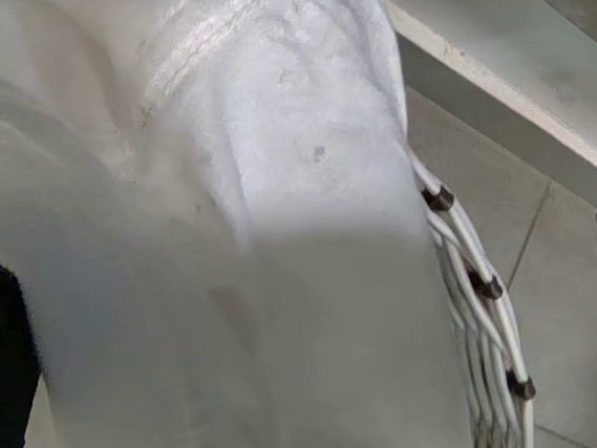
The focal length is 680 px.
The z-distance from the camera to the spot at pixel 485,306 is 25.5 cm.
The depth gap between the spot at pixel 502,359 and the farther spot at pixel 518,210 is 42.2 cm.
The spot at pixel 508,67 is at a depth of 53.9 cm.
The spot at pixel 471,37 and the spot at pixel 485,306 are 31.8 cm apart.
